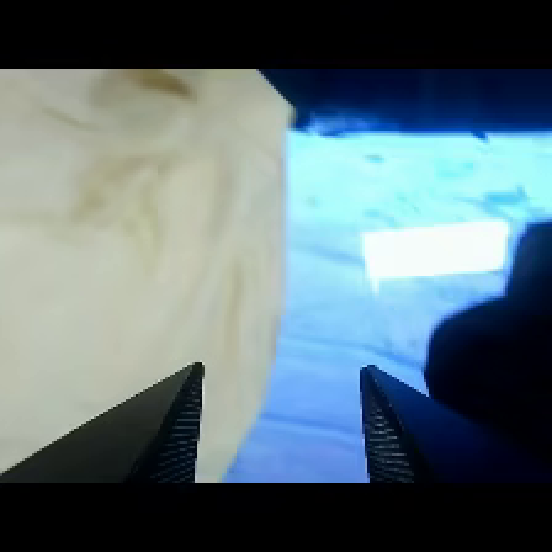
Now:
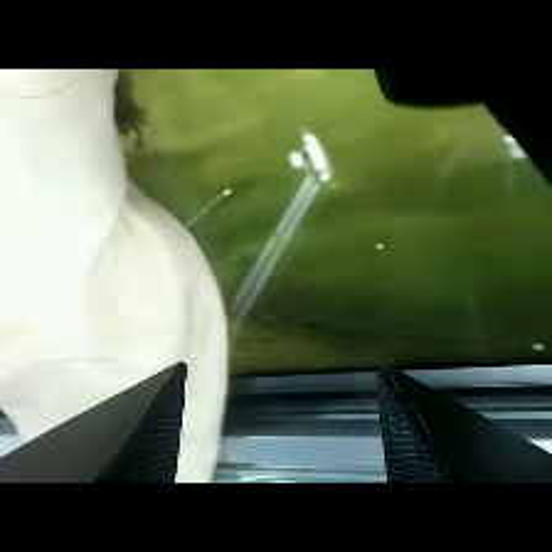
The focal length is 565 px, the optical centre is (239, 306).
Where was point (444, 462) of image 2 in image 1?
on the gripper
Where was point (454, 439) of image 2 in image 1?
on the gripper
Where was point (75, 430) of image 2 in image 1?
on the gripper
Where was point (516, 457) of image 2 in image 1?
on the gripper
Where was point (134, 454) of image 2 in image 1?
on the gripper
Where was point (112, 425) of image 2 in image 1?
on the gripper
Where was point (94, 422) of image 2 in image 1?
on the gripper
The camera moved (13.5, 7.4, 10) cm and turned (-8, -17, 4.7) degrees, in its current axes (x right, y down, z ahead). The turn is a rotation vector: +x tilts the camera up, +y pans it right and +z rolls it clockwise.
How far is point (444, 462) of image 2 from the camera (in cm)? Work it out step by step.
Same point in image 1: it moves with the camera, so can't triangulate
Estimated depth ≈ 13.5 cm
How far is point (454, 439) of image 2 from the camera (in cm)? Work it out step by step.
Same point in image 1: it moves with the camera, so can't triangulate
Estimated depth ≈ 12.9 cm
